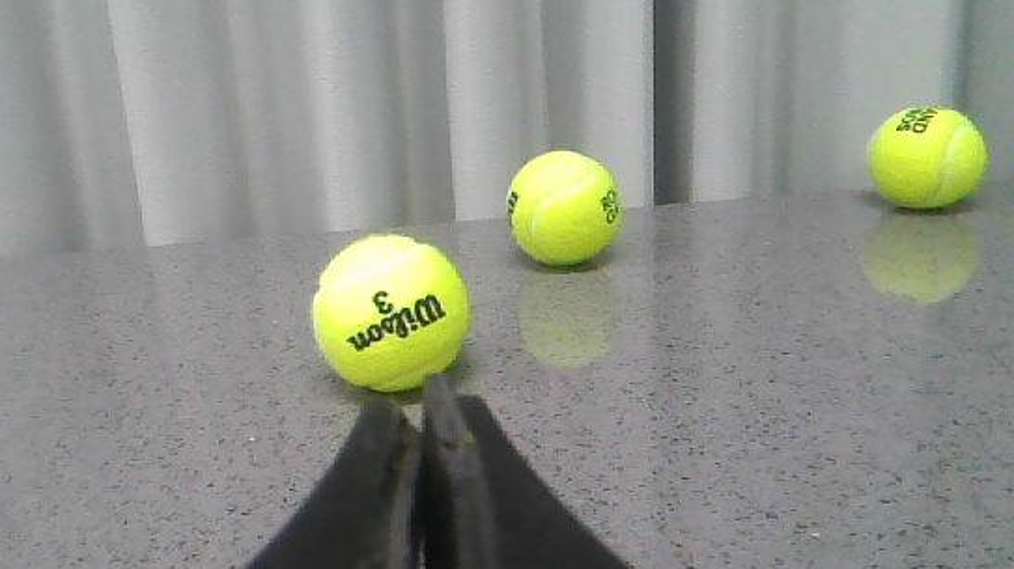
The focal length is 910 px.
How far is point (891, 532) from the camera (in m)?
0.279
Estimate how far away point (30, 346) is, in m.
0.498
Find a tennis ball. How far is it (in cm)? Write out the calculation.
Position in the image: (389, 301)
Opposite edges: (312, 313), (469, 313)
Span in the image = 469 - 312 = 157 px
Physical span ~ 6.7 cm
Depth = focal length * physical span / span in the image = 910 * 6.7 / 157 = 38.8 cm
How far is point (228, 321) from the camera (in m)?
0.506
